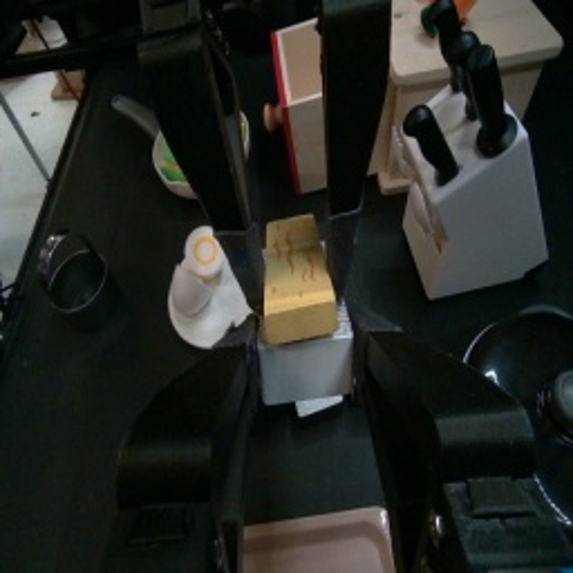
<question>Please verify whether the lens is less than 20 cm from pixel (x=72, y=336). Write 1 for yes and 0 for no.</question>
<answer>0</answer>
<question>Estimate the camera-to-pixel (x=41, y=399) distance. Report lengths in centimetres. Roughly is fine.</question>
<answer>35 cm</answer>
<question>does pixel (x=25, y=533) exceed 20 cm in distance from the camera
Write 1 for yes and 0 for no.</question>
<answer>1</answer>
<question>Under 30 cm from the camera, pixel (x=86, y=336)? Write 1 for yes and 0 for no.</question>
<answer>0</answer>
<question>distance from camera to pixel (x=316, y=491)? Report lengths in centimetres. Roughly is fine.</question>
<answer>28 cm</answer>
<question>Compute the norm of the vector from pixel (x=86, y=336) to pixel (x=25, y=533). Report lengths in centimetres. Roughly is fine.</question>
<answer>14 cm</answer>
